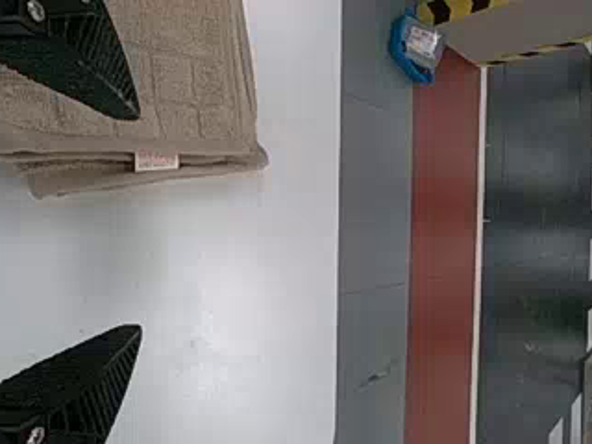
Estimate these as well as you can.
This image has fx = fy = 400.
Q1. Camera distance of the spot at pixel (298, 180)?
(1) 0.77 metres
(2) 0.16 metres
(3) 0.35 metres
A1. 3

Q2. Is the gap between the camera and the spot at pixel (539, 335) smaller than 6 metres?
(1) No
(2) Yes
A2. 2

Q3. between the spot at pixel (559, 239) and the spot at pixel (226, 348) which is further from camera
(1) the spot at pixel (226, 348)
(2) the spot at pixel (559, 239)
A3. 2

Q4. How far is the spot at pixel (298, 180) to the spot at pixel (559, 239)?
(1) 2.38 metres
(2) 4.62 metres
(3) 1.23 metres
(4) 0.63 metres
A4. 2

